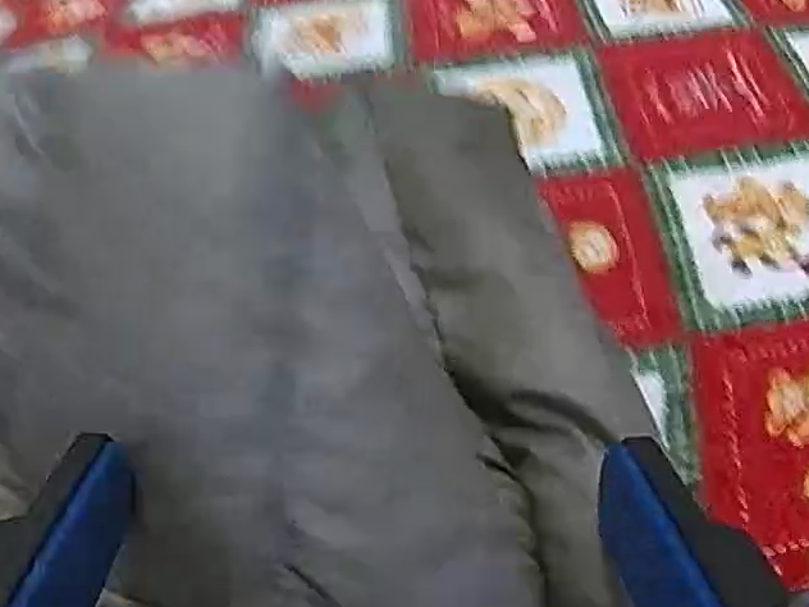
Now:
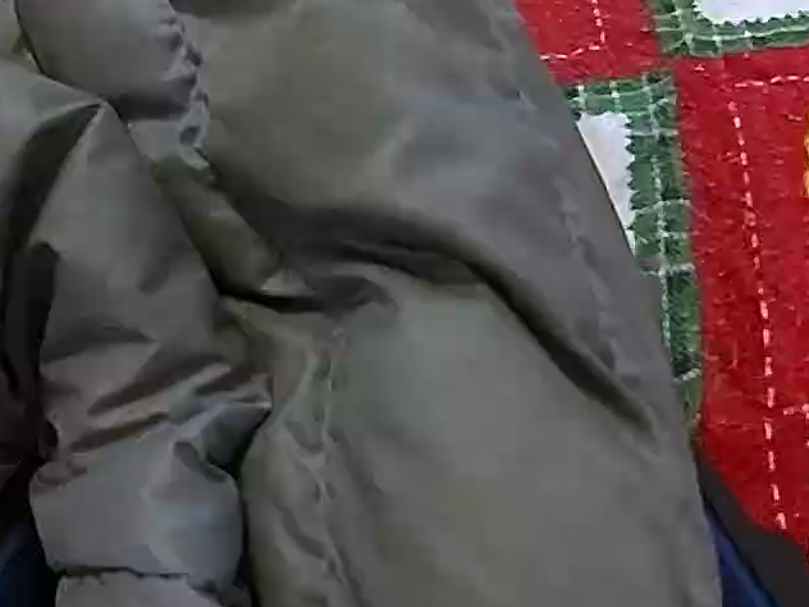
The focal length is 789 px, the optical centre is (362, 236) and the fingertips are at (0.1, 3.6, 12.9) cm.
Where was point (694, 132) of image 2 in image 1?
[703, 390]
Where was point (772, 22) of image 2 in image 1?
[753, 308]
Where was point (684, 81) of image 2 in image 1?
[697, 354]
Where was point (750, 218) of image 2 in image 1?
[735, 447]
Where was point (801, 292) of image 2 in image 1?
[763, 489]
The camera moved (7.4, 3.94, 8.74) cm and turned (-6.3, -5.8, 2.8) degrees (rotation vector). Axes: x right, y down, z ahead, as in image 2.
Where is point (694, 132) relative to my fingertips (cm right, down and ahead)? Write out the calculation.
In image 1: (703, 390)
Lens distortion: too large to triangulate
Estimated depth ≈ 14.5 cm
Right of the camera ≈ 6.5 cm
Down from the camera ≈ -2.1 cm
Offset = (right, down, depth) - fingertips = (6.5, -2.1, 14.5) - (0.1, 3.6, 12.9) = (6.4, -5.7, 1.6) cm
Between the fingers? no
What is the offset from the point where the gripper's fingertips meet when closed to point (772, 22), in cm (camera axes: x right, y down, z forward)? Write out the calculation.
In image 1: (753, 308)
Lens distortion: too large to triangulate
Estimated depth ≈ 15.8 cm
Right of the camera ≈ 9.4 cm
Down from the camera ≈ -4.9 cm
Offset = (right, down, depth) - fingertips = (9.4, -4.9, 15.8) - (0.1, 3.6, 12.9) = (9.3, -8.5, 2.9) cm
Between the fingers? no
